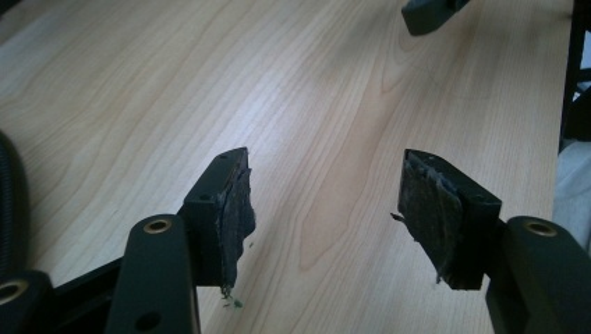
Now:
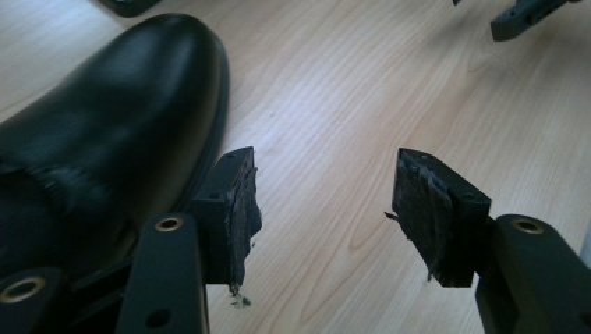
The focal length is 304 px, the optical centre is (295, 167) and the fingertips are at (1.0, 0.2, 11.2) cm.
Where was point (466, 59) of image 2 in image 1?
[379, 74]
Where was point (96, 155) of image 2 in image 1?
out of view
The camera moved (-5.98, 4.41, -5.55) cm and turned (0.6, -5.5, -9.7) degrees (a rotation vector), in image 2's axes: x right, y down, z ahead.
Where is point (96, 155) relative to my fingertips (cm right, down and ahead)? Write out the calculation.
Same point in image 1: out of view, so can't triangulate
Estimated depth ≈ 13.4 cm
Right of the camera = (x − centre x) × depth ÷ focal length = (96 − 295) × 13.4 ÷ 304 = -8.8 cm
Down from the camera = (y − centre y) × depth ÷ focal length = (155 − 167) × 13.4 ÷ 304 = -0.5 cm
Offset = (right, down, depth) − fingertips = (-8.8, -0.5, 13.4) − (1.0, 0.2, 11.2) = (-9.8, -0.7, 2.2) cm
Would the fingertips close on that exact spot? no
